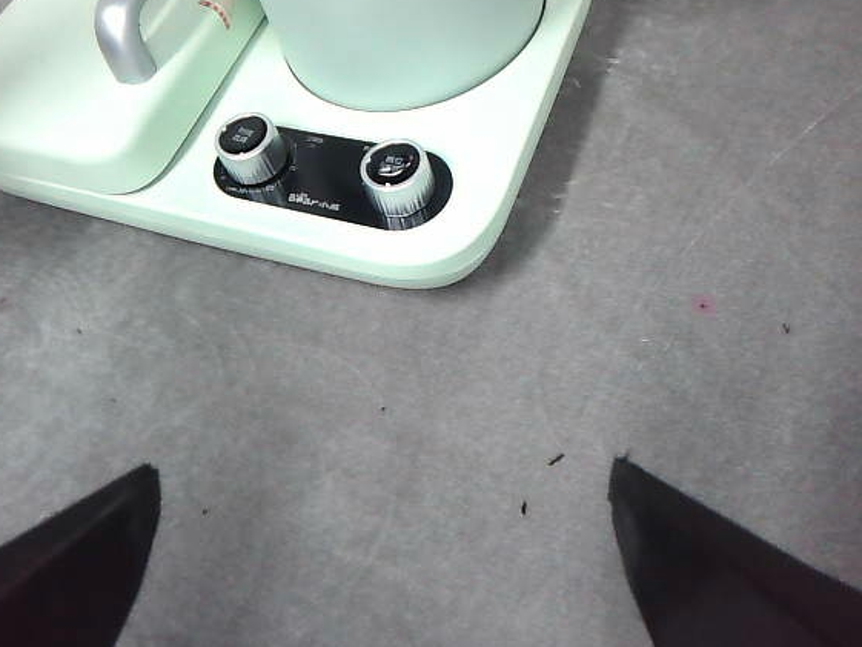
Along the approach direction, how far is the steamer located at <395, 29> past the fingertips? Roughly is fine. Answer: 25 cm in the pointing direction.
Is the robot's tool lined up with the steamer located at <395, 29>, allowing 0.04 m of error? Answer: No.
